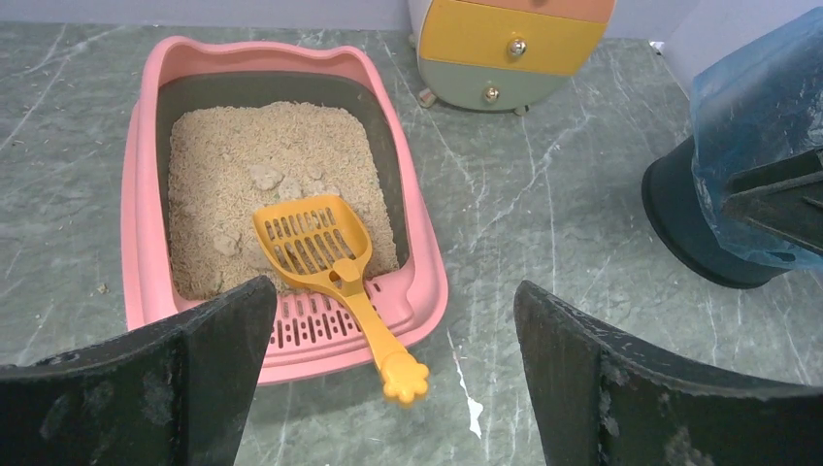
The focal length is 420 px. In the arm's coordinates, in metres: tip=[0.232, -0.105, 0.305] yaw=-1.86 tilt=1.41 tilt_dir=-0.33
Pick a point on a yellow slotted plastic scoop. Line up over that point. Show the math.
Yellow slotted plastic scoop: pixel (312, 235)
Going straight down, the gripper lands at: (328, 402)
Gap right in the image ≈ -0.036 m
Gap up in the image ≈ 0.159 m
Image right, in the arm's axes = (cos(yaw), sin(yaw)) = (cos(-1.86), sin(-1.86)) = (-0.285, -0.958)
Image up, in the arm's axes = (-sin(yaw), cos(yaw)) = (0.958, -0.285)
Move = gap right · image right + gap up · image up = -0.036 · (-0.285, -0.958) + 0.159 · (0.958, -0.285) = (0.163, -0.011) m
New position = tip + move = (0.232, -0.105) + (0.163, -0.011) = (0.395, -0.116) m
Distance to move = √(0.163² + (-0.011)²) = 0.163 m
Lined up to begin with (within 0.02 m)? 0.163 ≥ 0.02, so no
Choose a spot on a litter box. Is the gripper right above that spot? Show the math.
Litter box: pixel (246, 73)
Going straight down, the gripper lands at: (328, 402)
Gap right in the image ≈ -0.135 m
Gap up in the image ≈ 0.337 m
Image right, in the arm's axes = (cos(yaw), sin(yaw)) = (cos(-1.86), sin(-1.86)) = (-0.285, -0.958)
Image up, in the arm's axes = (-sin(yaw), cos(yaw)) = (0.958, -0.285)
Move = gap right · image right + gap up · image up = -0.135 · (-0.285, -0.958) + 0.337 · (0.958, -0.285) = (0.361, 0.033) m
New position = tip + move = (0.232, -0.105) + (0.361, 0.033) = (0.593, -0.072) m
Distance to move = √(0.361² + 0.033²) = 0.363 m
Lined up (within 0.02 m)? 0.363 ≥ 0.02, so no
